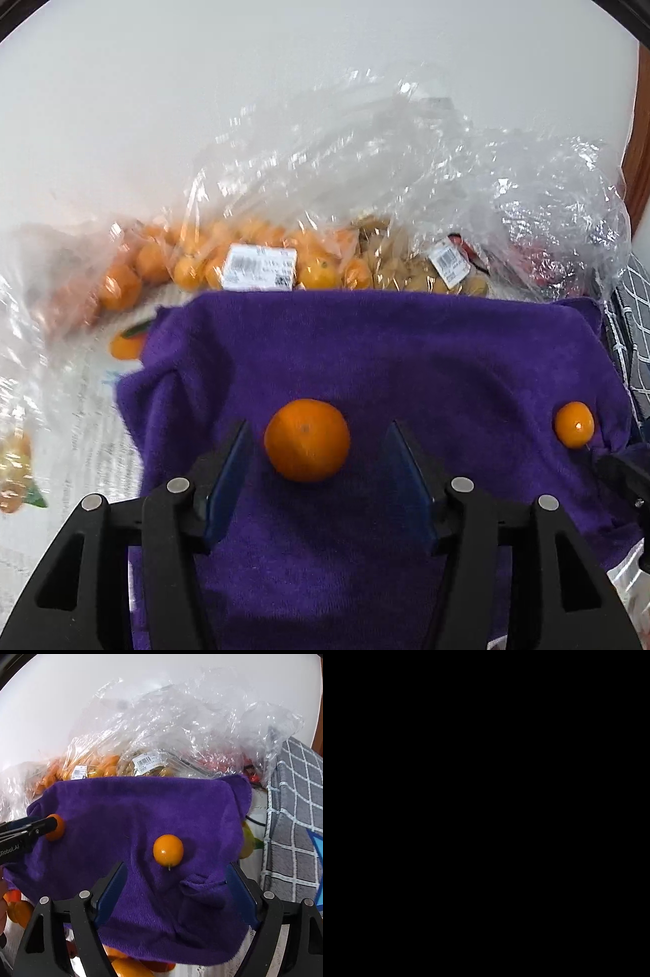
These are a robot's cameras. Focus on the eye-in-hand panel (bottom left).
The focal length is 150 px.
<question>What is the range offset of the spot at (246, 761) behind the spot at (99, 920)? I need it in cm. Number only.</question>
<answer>14.2</answer>
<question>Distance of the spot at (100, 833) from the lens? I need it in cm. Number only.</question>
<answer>20.0</answer>
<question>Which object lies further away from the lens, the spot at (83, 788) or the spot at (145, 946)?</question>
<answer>spot at (83, 788)</answer>
